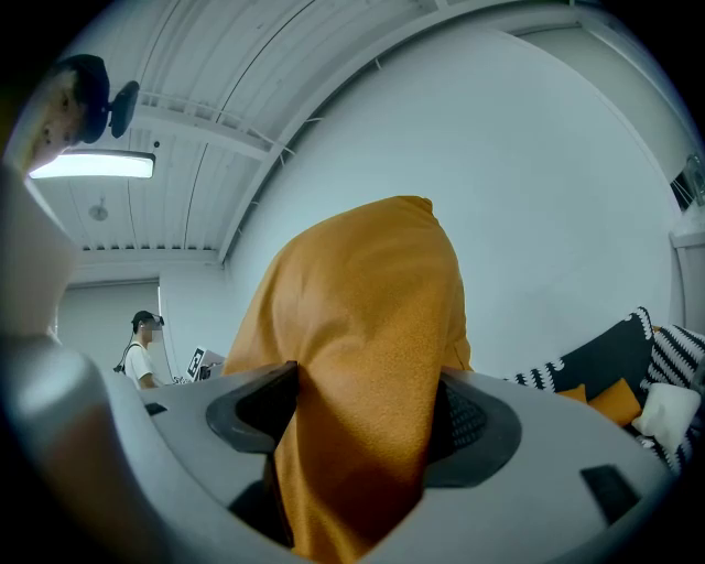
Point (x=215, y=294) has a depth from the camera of 2.17 m.
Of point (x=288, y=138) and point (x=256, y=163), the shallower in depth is point (x=288, y=138).
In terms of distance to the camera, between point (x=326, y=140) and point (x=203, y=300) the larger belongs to point (x=203, y=300).
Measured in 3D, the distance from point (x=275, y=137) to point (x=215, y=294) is 2.34 m.
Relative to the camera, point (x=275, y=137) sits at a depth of 1.11 m.
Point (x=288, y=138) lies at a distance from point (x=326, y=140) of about 0.41 m.
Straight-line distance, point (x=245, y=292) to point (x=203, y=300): 0.83 m.
